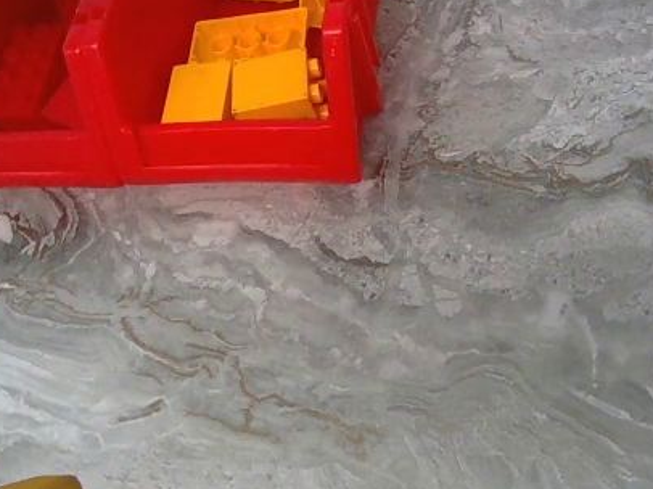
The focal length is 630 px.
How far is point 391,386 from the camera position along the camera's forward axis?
0.266 m

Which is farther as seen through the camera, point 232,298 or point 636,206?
point 232,298

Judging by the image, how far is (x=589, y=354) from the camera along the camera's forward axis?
0.247 metres

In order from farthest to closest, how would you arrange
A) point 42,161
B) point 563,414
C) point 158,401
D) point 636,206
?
point 42,161 → point 158,401 → point 636,206 → point 563,414

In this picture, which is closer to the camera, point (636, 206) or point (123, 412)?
point (636, 206)

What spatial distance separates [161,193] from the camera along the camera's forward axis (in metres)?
0.346

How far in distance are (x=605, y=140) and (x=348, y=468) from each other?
0.189 metres

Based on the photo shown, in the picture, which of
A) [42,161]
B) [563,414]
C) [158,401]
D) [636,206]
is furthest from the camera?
[42,161]

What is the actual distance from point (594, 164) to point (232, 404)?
198mm

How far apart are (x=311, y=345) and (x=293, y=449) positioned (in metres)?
0.046

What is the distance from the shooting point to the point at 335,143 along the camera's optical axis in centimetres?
27.4

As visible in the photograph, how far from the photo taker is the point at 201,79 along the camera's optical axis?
1.055 feet

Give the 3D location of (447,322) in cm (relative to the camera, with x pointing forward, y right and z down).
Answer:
(27.0, 5.3, 3.4)

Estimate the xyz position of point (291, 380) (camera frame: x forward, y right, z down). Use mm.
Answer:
(281, -15, 61)

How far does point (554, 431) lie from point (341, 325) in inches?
4.01

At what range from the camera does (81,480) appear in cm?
29.1

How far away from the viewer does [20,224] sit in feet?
1.200

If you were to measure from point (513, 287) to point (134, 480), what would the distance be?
0.188 metres

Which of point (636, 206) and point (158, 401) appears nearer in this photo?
point (636, 206)

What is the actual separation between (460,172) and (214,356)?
0.475 ft

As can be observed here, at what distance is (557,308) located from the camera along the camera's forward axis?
259 mm

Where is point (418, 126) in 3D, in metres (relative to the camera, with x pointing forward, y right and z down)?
(0.317, 0.047, -0.060)

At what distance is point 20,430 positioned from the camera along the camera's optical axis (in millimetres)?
311
